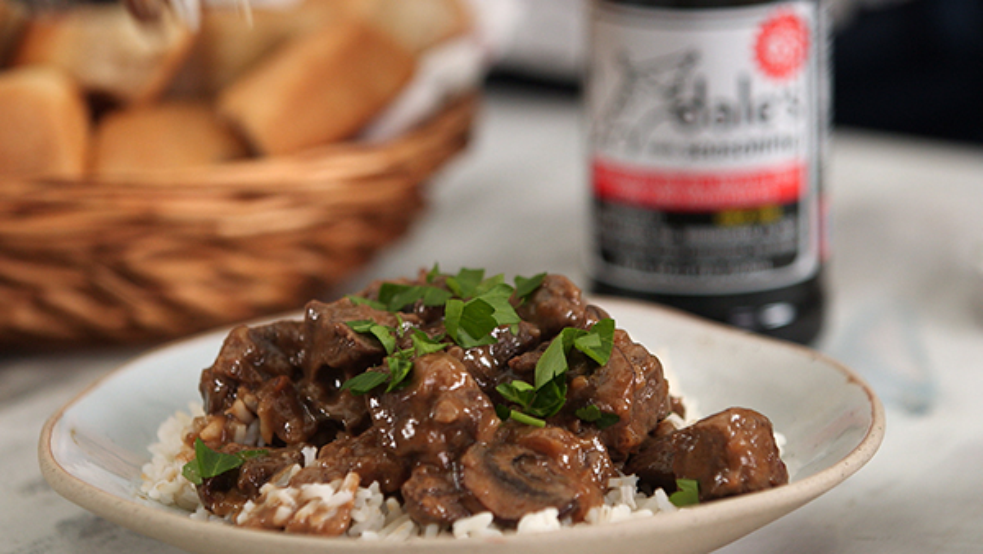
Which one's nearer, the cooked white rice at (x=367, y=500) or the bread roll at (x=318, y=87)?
cooked white rice
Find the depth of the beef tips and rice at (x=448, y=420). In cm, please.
35.2
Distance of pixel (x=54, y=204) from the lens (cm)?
50.0
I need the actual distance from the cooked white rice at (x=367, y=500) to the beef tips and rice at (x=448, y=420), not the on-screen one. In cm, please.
2.6
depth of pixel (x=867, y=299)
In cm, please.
59.1
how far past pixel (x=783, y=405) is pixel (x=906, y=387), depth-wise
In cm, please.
8.6
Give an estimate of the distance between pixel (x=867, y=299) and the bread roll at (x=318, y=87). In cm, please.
20.9
